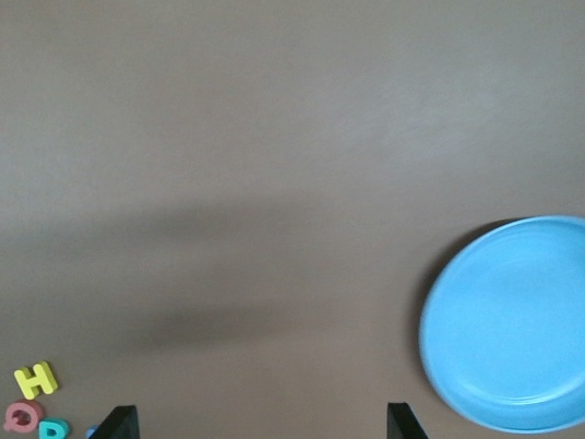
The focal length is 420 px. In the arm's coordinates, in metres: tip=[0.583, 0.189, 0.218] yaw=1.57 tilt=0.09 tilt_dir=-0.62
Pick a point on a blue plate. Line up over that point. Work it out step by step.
Blue plate: pixel (530, 320)
Going straight down, the gripper lands at: (289, 276)
Gap right in the picture: about 0.219 m
Gap up in the picture: about -0.044 m
Picture right, in the arm's axes = (cos(yaw), sin(yaw)) = (cos(1.57), sin(1.57)) = (0.001, 1.000)
Picture up, in the arm's axes = (-sin(yaw), cos(yaw)) = (-1.000, 0.001)
Move = gap right * picture right + gap up * picture up = 0.219 * (0.001, 1.000) + (-0.044) * (-1.000, 0.001) = (0.044, 0.219) m
New position = tip + move = (0.583, 0.189) + (0.044, 0.219) = (0.627, 0.408) m
Length of the move = sqrt(0.044^2 + 0.219^2) = 0.223 m
Lined up to begin with (within 0.02 m)? 0.223 >= 0.02, so no
